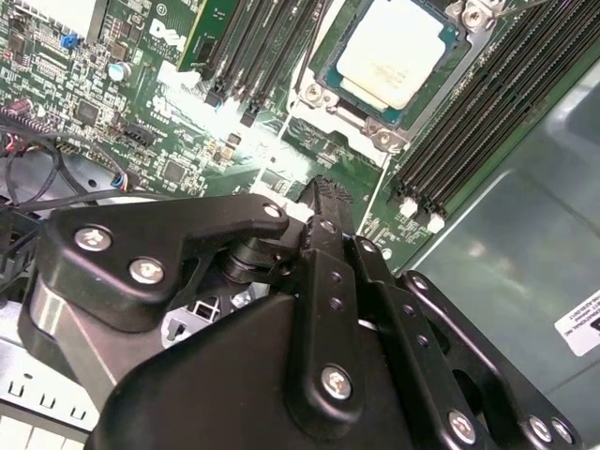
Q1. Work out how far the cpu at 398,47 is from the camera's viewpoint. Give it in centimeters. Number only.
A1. 18

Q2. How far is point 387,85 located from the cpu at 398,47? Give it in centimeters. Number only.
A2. 2

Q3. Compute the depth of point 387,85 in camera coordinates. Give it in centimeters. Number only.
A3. 19

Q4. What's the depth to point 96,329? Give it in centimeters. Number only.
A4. 6

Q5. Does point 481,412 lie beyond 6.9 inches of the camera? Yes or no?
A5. No

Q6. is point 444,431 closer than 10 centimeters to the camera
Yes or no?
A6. Yes

